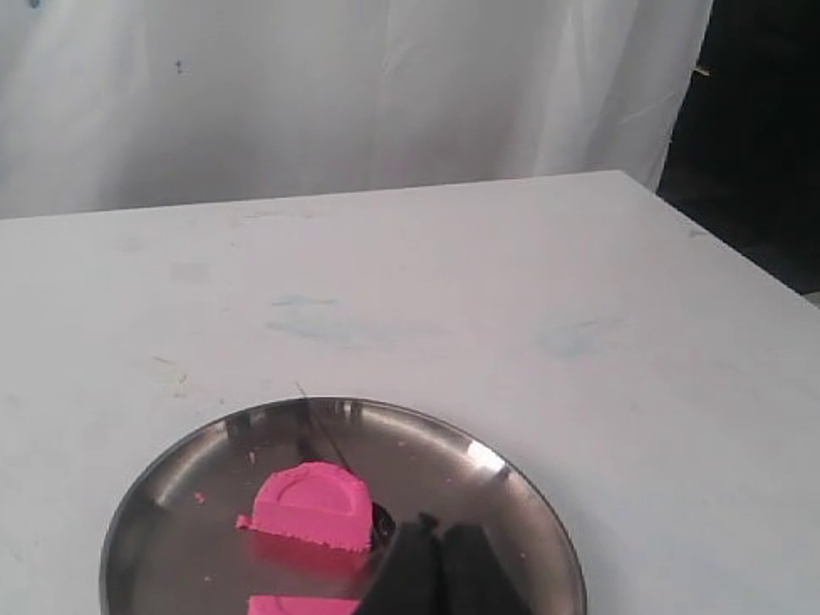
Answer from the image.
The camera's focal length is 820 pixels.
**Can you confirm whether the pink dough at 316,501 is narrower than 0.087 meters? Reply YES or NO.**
YES

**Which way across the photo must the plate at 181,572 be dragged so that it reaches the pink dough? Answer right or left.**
right

